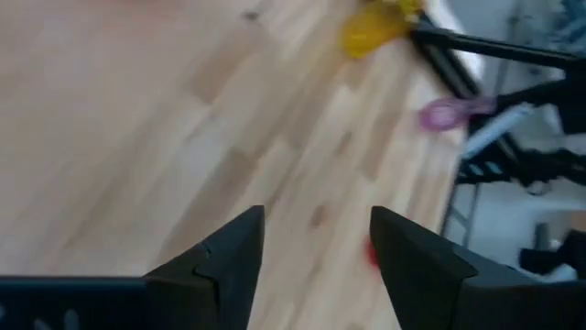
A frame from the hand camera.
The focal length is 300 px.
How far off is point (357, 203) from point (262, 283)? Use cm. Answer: A string stretched from point (262, 283) to point (357, 203) would measure 18.4 centimetres.
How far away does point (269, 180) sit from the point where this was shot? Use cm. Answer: The range from the camera to point (269, 180) is 36.9 centimetres.
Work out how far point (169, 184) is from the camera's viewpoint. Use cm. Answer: Seen from the camera, point (169, 184) lies at a depth of 30.5 centimetres.
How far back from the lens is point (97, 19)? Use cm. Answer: The estimated depth of point (97, 19) from the camera is 28.7 centimetres.
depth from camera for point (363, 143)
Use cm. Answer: Point (363, 143) has a depth from the camera of 46.7 centimetres.
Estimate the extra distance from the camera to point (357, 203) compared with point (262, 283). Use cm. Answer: The difference in camera distance, point (357, 203) minus point (262, 283), is 9.8 centimetres.
